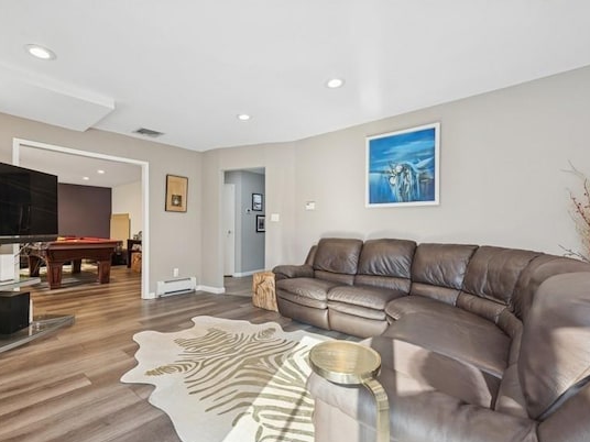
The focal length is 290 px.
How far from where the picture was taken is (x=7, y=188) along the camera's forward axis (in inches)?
105

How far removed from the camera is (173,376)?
2091 mm

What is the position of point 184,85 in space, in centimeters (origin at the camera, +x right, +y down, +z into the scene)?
(-105, -128, 272)

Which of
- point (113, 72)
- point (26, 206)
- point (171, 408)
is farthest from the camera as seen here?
point (26, 206)

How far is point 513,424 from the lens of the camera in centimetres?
77

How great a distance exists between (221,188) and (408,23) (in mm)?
3664

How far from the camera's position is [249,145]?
4777 millimetres

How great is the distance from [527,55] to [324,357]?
287 centimetres

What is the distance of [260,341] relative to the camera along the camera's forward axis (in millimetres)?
2810

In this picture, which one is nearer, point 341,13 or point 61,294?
point 341,13

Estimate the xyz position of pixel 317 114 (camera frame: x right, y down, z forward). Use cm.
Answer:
(25, -126, 355)

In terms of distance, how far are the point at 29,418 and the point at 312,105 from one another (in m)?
3.40

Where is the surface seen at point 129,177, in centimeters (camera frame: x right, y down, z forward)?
(-440, -114, 749)

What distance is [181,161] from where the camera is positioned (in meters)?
4.88

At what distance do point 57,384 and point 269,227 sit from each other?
3180 mm

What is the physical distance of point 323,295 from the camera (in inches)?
124

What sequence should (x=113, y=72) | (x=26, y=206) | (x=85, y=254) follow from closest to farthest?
1. (x=113, y=72)
2. (x=26, y=206)
3. (x=85, y=254)

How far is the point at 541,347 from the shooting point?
918 millimetres

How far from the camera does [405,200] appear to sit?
3.53m

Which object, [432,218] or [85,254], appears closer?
[432,218]

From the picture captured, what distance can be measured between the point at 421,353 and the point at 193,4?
2.32 meters

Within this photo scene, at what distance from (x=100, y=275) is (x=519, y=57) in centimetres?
669
